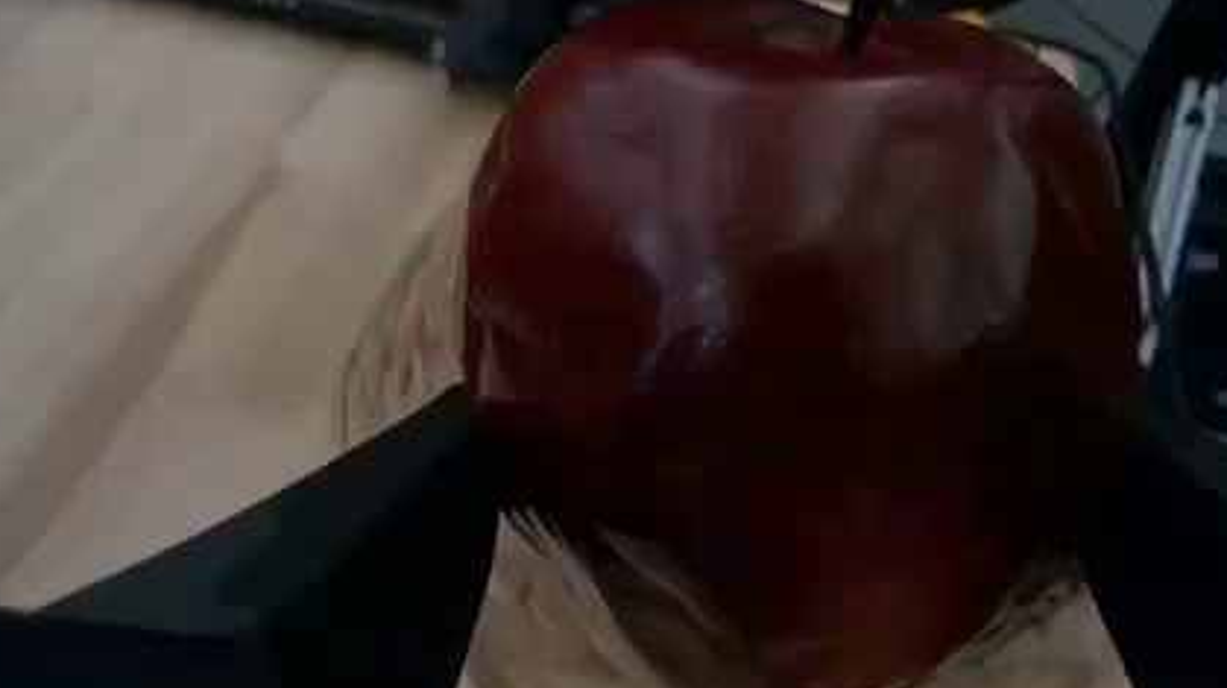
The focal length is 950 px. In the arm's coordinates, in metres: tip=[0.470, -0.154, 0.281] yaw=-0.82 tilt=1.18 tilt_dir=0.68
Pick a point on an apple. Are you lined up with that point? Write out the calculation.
Apple: at (797, 338)
Spot straight below the gripper: (797, 440)
Offset right in the image ~ -0.008 m
Offset up in the image ~ -0.013 m (measured in the arm's xy plane; from this camera angle, the point appears above the landing spot)
Image right, in the arm's axes = (cos(yaw), sin(yaw)) = (cos(-0.82), sin(-0.82)) = (0.682, -0.731)
Image up, in the arm's axes = (-sin(yaw), cos(yaw)) = (0.731, 0.682)
Move = offset right * image right + offset up * image up = -0.008 * (0.682, -0.731) + (-0.013) * (0.731, 0.682) = (-0.015, -0.003) m
Goal = tip + move = (0.470, -0.154) + (-0.015, -0.003) = (0.455, -0.157) m
Distance to move = sqrt((-0.015)**2 + (-0.003)**2) = 0.015 m
Lined up (within 0.02 m)? 0.015 < 0.02, so yes
